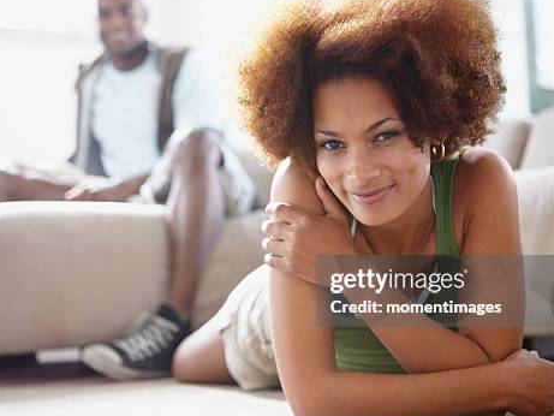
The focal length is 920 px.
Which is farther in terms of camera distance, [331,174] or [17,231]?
[17,231]

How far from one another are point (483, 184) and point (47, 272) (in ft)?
4.10

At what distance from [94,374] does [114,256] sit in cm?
31

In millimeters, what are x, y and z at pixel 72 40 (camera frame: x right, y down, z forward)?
(-919, -754, 4124)

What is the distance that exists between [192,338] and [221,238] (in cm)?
49

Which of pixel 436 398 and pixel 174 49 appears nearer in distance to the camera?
pixel 436 398

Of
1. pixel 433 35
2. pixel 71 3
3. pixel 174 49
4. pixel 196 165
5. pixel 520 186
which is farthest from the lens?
pixel 71 3

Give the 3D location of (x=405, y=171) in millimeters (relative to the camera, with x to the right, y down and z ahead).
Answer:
(170, -48, 1222)

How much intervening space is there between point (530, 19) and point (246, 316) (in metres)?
2.47

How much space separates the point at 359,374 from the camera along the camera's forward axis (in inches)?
48.1

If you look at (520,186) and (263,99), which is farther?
(520,186)

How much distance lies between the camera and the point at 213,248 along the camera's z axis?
2439 mm

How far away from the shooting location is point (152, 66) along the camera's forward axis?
2.88 m

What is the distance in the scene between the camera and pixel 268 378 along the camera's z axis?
5.98 feet

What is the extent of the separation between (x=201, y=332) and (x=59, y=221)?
1.64ft

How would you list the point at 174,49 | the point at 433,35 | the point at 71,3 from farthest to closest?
1. the point at 71,3
2. the point at 174,49
3. the point at 433,35

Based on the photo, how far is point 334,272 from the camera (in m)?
1.25

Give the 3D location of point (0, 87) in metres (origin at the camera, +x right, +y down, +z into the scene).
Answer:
(-1.14, -0.50, 3.78)

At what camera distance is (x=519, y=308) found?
49.4 inches

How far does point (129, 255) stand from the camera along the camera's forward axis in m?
2.32

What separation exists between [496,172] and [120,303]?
1258 millimetres

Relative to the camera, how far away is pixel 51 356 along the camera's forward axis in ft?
10.0

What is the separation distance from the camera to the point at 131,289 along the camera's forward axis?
232 cm
